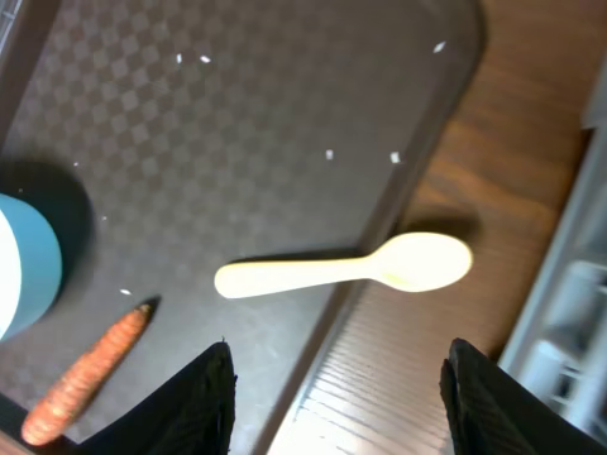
[request] If the image were flipped left-to-right, on which side of the pale yellow spoon seen at (419, 263) would the carrot seen at (53, 415) be, right or left?
[reply] Right
[request] If a box is put right beside the carrot seen at (53, 415) on its right-hand side in the picture, is it horizontally closer to the pale yellow spoon seen at (419, 263) than the carrot seen at (53, 415) is?
[reply] Yes
[request] If y grows downward from the top of the photo, does the pale yellow spoon seen at (419, 263) have a smaller y than the carrot seen at (53, 415)?
[reply] Yes
